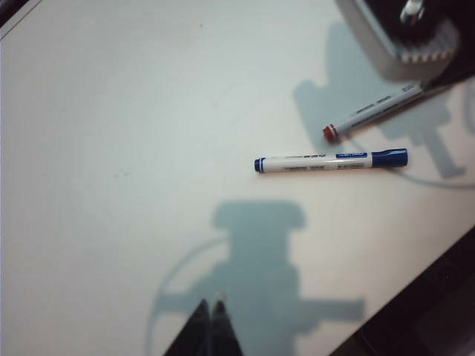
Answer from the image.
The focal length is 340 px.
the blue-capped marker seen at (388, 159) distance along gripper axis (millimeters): 222
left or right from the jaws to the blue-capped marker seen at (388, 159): right
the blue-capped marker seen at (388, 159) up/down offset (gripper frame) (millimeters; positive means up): -57
